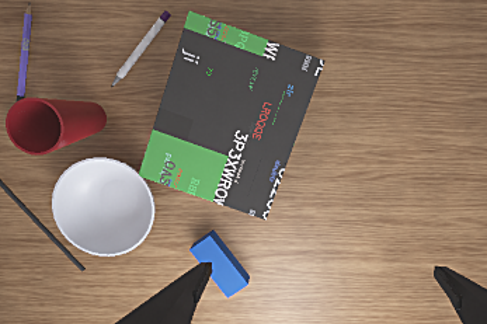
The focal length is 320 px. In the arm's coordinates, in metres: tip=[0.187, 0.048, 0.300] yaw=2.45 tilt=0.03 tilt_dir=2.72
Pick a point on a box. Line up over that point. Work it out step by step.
Box: pixel (229, 115)
Spot straight below the gripper: (299, 140)
Offset right in the image ≈ -0.083 m
Offset up in the image ≈ 0.044 m
Image right, in the arm's axes = (cos(yaw), sin(yaw)) = (cos(2.45), sin(2.45)) = (-0.770, 0.638)
Image up, in the arm's axes = (-sin(yaw), cos(yaw)) = (-0.638, -0.770)
Move = offset right · image right + offset up · image up = -0.083 · (-0.770, 0.638) + 0.044 · (-0.638, -0.770) = (0.036, -0.087) m
New position = tip + move = (0.187, 0.048) + (0.036, -0.087) = (0.223, -0.039) m
Distance to move = √(0.036² + (-0.087)²) = 0.094 m
Lined up already (within 0.02 m)? 0.094 ≥ 0.02, so no
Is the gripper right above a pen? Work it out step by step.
Pen: pixel (142, 46)
Spot straight below the gripper: (299, 140)
Offset right in the image ≈ -0.213 m
Offset up in the image ≈ 0.132 m
Image right, in the arm's axes = (cos(yaw), sin(yaw)) = (cos(2.45), sin(2.45)) = (-0.770, 0.638)
Image up, in the arm's axes = (-sin(yaw), cos(yaw)) = (-0.638, -0.770)
Move = offset right · image right + offset up · image up = -0.213 · (-0.770, 0.638) + 0.132 · (-0.638, -0.770) = (0.080, -0.238) m
New position = tip + move = (0.187, 0.048) + (0.080, -0.238) = (0.267, -0.190) m
Distance to move = √(0.080² + (-0.238)²) = 0.251 m
Lined up (within 0.02 m)? 0.251 ≥ 0.02, so no
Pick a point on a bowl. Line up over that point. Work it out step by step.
Bowl: pixel (103, 206)
Spot straight below the gripper: (299, 140)
Offset right in the image ≈ -0.289 m
Offset up in the image ≈ -0.096 m
Image right, in the arm's axes = (cos(yaw), sin(yaw)) = (cos(2.45), sin(2.45)) = (-0.770, 0.638)
Image up, in the arm's axes = (-sin(yaw), cos(yaw)) = (-0.638, -0.770)
Move = offset right · image right + offset up · image up = -0.289 · (-0.770, 0.638) + (-0.096) · (-0.638, -0.770) = (0.284, -0.110) m
New position = tip + move = (0.187, 0.048) + (0.284, -0.110) = (0.471, -0.062) m
Distance to move = √(0.284² + (-0.110)²) = 0.305 m
Lined up already (within 0.02 m)? 0.305 ≥ 0.02, so no
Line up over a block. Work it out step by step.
Block: pixel (222, 264)
Spot straight below the gripper: (299, 140)
Offset right in the image ≈ -0.112 m
Offset up in the image ≈ -0.176 m
Image right, in the arm's axes = (cos(yaw), sin(yaw)) = (cos(2.45), sin(2.45)) = (-0.770, 0.638)
Image up, in the arm's axes = (-sin(yaw), cos(yaw)) = (-0.638, -0.770)
Move = offset right · image right + offset up · image up = -0.112 · (-0.770, 0.638) + (-0.176) · (-0.638, -0.770) = (0.199, 0.064) m
New position = tip + move = (0.187, 0.048) + (0.199, 0.064) = (0.386, 0.112) m
Distance to move = √(0.199² + 0.064²) = 0.209 m
Lined up already (within 0.02 m)? 0.209 ≥ 0.02, so no
